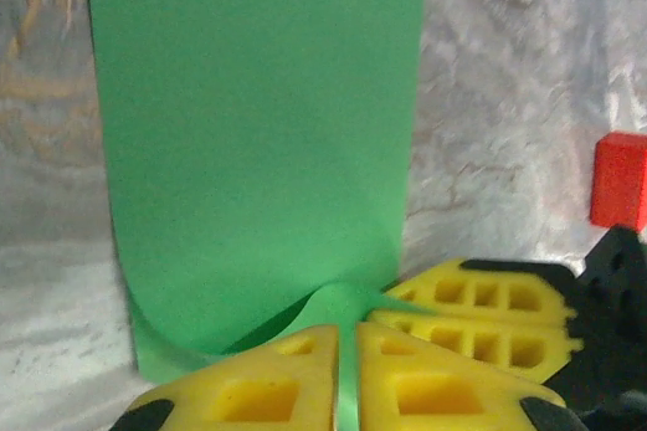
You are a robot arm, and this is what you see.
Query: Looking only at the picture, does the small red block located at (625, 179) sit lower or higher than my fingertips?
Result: Higher
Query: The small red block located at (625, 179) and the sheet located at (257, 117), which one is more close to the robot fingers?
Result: The sheet
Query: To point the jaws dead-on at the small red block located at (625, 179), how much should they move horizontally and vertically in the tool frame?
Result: 17.8 cm to the right, 6.7 cm down
